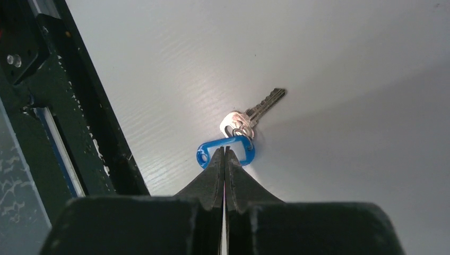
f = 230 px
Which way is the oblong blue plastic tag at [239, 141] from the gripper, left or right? right
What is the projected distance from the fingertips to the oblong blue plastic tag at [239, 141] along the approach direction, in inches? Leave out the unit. 0.5
